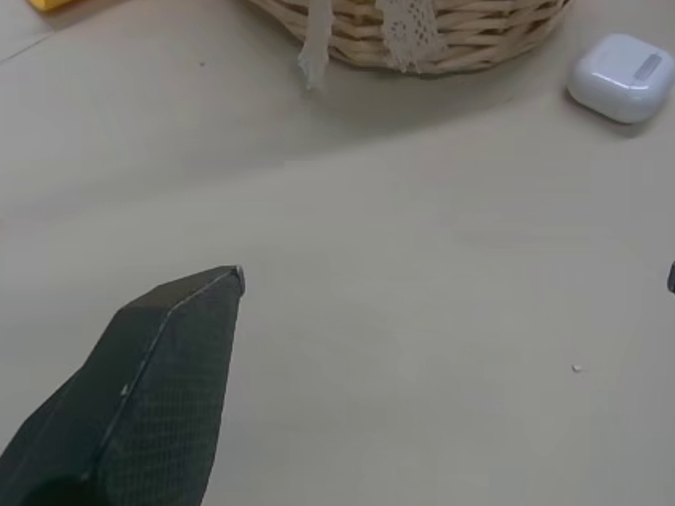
**Question:** distance from camera to point 483,494? Roughly is fine. Don't use digits.
**Answer:** nineteen centimetres

**Question:** In this photo, does point 2,8 lie less than 24 centimetres from the point the shot was taken from?
**Answer:** no

**Question:** Checking: how far is point 354,129 from my camera right now? Roughly is fine. Don't use digits.
**Answer:** twenty-nine centimetres

**Question:** Tell me the distance between the camera and point 532,21. Roughly is fine. Don't use digits.
**Answer:** twenty-nine centimetres

**Question:** I want to know how far point 483,494 is from point 394,164. Roughly is fine. Don't use digits.
**Answer:** fourteen centimetres

**Question:** Find the depth of point 537,42. Roughly is fine. Don't use digits.
**Answer:** thirty-one centimetres

